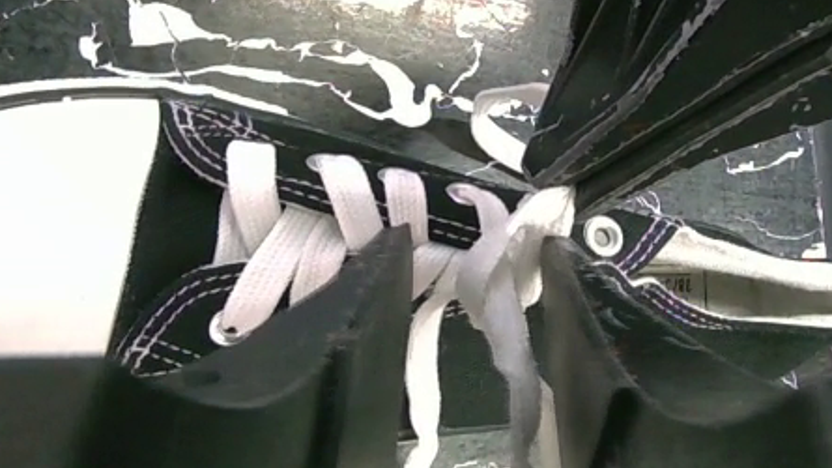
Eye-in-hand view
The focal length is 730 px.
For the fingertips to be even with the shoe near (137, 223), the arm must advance 0.7 cm.
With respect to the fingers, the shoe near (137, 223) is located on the left.
